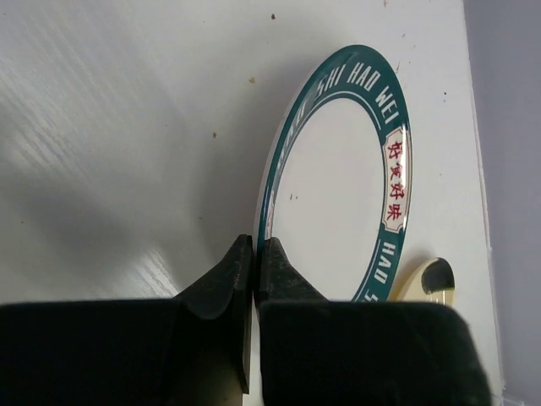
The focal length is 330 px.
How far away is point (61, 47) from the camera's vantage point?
11.5 centimetres

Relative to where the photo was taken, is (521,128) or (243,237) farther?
(521,128)

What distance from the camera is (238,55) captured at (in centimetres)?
16.3

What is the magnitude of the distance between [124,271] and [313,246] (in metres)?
0.119

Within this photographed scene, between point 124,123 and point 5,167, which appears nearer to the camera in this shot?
point 5,167

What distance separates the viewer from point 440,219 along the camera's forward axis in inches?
14.54

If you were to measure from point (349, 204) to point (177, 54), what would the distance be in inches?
5.87

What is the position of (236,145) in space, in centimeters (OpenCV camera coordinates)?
(-1.9, -3.2, 17.0)

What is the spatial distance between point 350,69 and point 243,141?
78mm

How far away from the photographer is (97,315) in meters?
0.034

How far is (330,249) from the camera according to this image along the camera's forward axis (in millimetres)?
233

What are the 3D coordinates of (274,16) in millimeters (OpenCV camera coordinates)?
(1, -101, 174)

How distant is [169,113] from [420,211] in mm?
272

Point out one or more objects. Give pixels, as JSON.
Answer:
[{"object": "teal band", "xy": [398, 108]}]

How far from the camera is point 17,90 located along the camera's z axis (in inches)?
4.30

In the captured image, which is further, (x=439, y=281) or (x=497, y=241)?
(x=497, y=241)

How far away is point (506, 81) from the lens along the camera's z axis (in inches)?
15.29

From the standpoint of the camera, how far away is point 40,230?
0.119 metres
